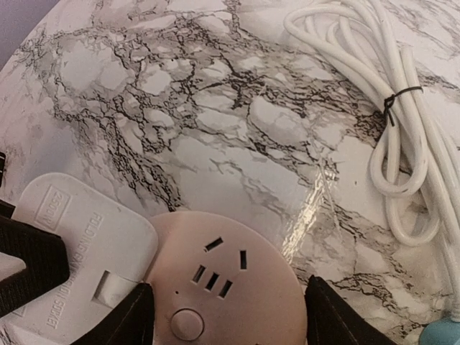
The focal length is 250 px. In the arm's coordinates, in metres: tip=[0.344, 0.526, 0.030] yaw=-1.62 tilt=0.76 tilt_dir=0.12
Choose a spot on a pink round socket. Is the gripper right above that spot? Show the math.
Pink round socket: at (230, 287)
Going straight down, the gripper lands at: (226, 295)
Gap right in the image ≈ 0.002 m
Gap up in the image ≈ 0.004 m
Image right, in the arm's axes = (cos(yaw), sin(yaw)) = (cos(-1.62), sin(-1.62)) = (-0.049, -0.999)
Image up, in the arm's axes = (-sin(yaw), cos(yaw)) = (0.999, -0.049)
Move = gap right * image right + gap up * image up = 0.002 * (-0.049, -0.999) + 0.004 * (0.999, -0.049) = (0.004, -0.002) m
New position = tip + move = (0.344, 0.526) + (0.004, -0.002) = (0.348, 0.524) m
Distance to move = sqrt(0.004^2 + (-0.002)^2) = 0.004 m
Lined up (within 0.02 m)? 0.004 < 0.02, so yes
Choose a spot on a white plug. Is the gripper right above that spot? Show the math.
White plug: at (78, 230)
Going straight down, the gripper lands at: (226, 295)
Gap right in the image ≈ -0.045 m
Gap up in the image ≈ 0.025 m
Image right, in the arm's axes = (cos(yaw), sin(yaw)) = (cos(-1.62), sin(-1.62)) = (-0.049, -0.999)
Image up, in the arm's axes = (-sin(yaw), cos(yaw)) = (0.999, -0.049)
Move = gap right * image right + gap up * image up = -0.045 * (-0.049, -0.999) + 0.025 * (0.999, -0.049) = (0.027, 0.044) m
New position = tip + move = (0.344, 0.526) + (0.027, 0.044) = (0.371, 0.570) m
Distance to move = sqrt(0.027^2 + 0.044^2) = 0.052 m
Lined up (within 0.02 m)? 0.052 >= 0.02, so no
